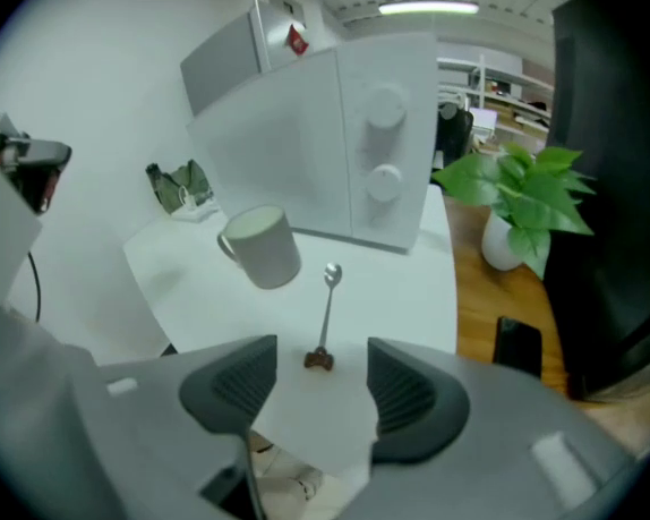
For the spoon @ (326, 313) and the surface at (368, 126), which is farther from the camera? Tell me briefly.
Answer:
The spoon @ (326, 313) is farther.
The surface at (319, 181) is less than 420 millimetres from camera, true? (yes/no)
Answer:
yes
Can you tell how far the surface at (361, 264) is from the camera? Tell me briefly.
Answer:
That's 241 millimetres.
